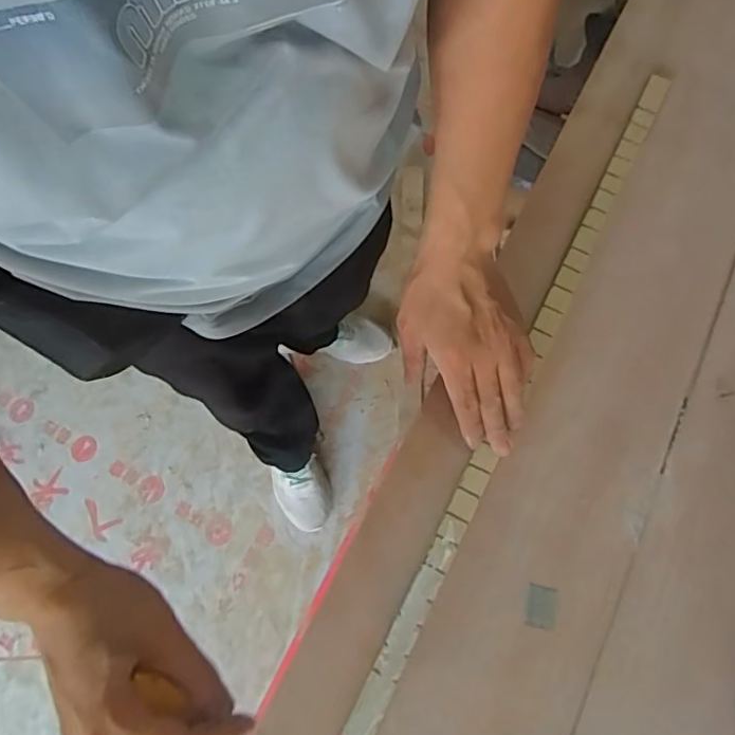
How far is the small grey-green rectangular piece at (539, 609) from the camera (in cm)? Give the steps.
Endpoints: (541, 584), (541, 629)
Real size ≈ 3.5 cm
Apparent size = 629 − 584 = 45 px
Focal length ≈ 590 px
Depth = focal length × real size / apparent size = 590 × 3.5 / 45 = 45.9 cm
